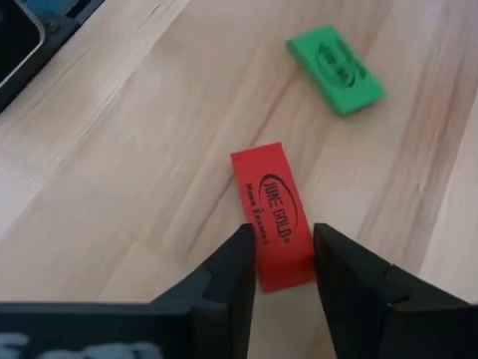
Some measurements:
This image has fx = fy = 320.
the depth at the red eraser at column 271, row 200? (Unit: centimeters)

11.3 centimeters

